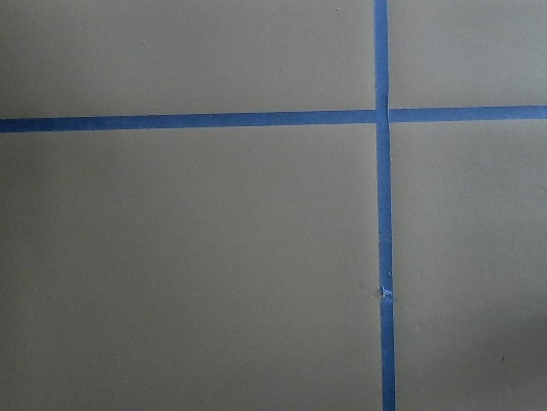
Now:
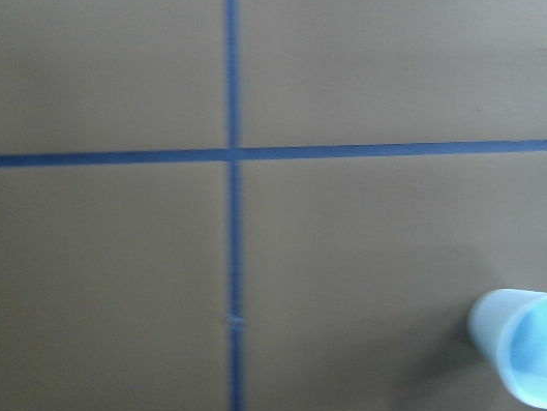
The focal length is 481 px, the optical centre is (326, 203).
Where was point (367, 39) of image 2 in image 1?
out of view
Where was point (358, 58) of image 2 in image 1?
[520, 11]
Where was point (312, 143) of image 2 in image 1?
[469, 105]
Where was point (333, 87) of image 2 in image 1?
[492, 44]
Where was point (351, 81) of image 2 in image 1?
[512, 37]
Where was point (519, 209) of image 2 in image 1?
out of view
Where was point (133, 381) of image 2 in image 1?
[282, 354]
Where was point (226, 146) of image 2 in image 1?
[375, 107]
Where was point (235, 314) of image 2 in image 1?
[387, 286]
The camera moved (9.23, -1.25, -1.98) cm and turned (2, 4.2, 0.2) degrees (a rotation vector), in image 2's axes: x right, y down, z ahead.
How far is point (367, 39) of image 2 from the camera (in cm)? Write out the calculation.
In image 1: out of view, so can't triangulate
Depth by eye ≈ 39.7 cm
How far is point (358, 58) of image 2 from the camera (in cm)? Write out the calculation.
In image 1: (520, 11)
Lens distortion: small
Corrected for the turn = (520, 11) rotated by (-2, -4.2, -0.2) degrees = (477, 34)
Parallax in x = 477 - 358 = 119 px
Pixels from centre = 477 - 326 = 151 px
Depth = (focal length · move right - pixels from centre · move ahead) / parallax = (481 · 9.23 - 151 · (-1.98)) / 119 = (4439.63 - (-298.98)) / 119 = 4738.61 / 119 = 39.8 cm
